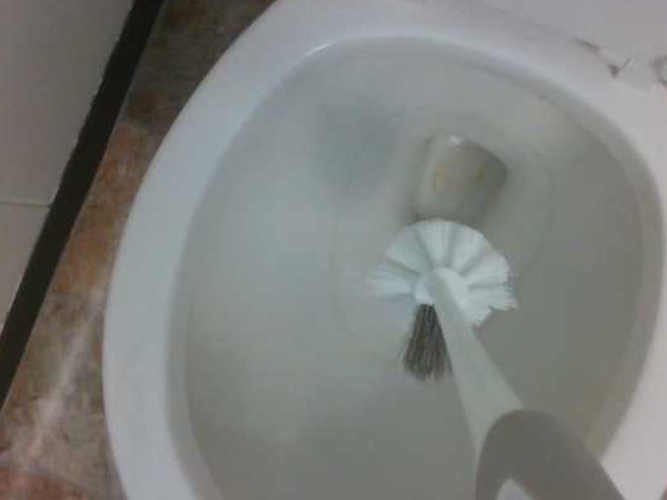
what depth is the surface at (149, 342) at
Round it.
18 inches
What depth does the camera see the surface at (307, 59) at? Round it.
19 inches
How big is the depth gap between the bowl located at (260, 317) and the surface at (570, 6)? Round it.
6 inches
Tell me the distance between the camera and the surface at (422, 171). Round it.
26 inches
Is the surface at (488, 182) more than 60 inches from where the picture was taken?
no
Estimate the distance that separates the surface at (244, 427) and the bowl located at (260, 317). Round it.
3 inches
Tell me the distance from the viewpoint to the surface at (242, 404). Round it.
20 inches
